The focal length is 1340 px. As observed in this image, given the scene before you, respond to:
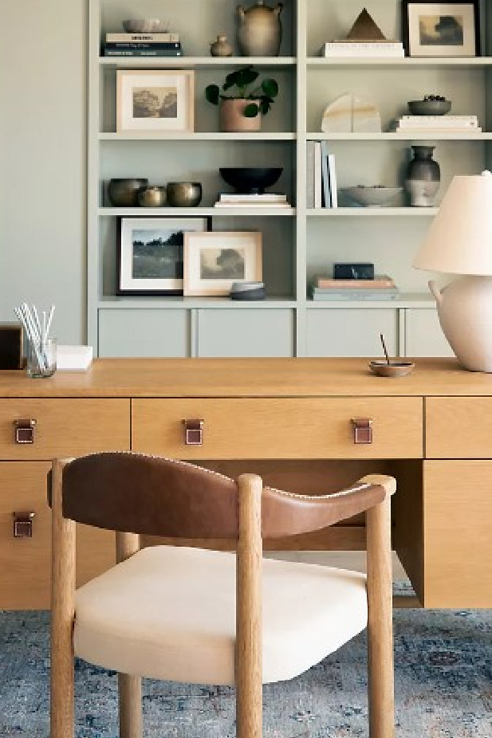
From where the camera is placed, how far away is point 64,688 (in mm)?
2381

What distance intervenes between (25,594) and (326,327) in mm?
2667

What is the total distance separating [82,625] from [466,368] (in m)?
1.36

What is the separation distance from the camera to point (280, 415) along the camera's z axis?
3.09m

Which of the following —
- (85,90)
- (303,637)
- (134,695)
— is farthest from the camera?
(85,90)

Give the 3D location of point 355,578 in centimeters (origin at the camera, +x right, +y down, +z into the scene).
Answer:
(21, 41, 259)

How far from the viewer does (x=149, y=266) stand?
226 inches

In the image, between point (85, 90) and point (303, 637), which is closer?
point (303, 637)

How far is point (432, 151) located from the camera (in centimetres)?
568

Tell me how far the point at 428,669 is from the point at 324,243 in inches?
109

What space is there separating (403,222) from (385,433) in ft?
9.59

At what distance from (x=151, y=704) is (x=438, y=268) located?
125 cm

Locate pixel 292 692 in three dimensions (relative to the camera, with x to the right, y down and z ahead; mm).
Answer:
(115, 800, 3312)

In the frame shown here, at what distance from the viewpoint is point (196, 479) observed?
7.18 ft

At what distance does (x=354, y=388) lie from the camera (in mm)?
3094

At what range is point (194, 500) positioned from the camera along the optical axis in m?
2.20

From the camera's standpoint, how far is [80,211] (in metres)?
5.54

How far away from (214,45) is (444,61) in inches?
37.6

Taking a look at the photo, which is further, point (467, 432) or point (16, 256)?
point (16, 256)

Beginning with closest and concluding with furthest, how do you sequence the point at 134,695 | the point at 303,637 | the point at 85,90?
1. the point at 303,637
2. the point at 134,695
3. the point at 85,90

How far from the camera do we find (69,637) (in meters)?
2.40

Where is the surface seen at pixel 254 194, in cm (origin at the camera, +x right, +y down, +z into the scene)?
(4, -74, 562)

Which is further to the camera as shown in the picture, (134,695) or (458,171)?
(458,171)
